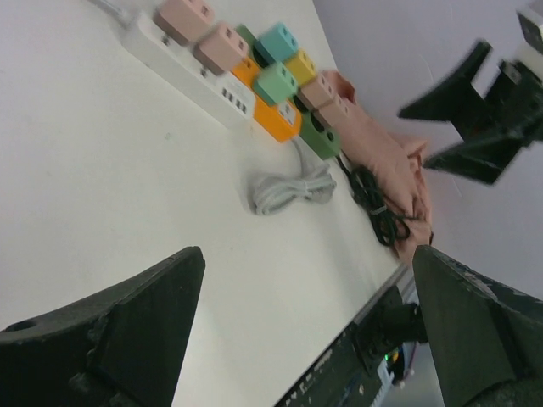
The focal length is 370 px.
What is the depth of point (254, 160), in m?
0.480
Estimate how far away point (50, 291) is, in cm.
25.6
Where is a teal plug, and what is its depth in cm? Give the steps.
Position in the image: (275, 86)
Edges: (259, 95), (291, 73)
Apparent size = sqrt((291 - 259)^2 + (95 - 73)^2) = 39 px
Real size: about 4.9 cm
Distance = focal length * real size / apparent size = 370 * 4.9 / 39 = 46.5 cm
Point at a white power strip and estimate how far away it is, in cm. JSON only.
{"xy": [220, 93], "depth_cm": 41.7}
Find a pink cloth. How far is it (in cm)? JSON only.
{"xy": [389, 153], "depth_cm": 69.0}
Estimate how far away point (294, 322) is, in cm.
45.5
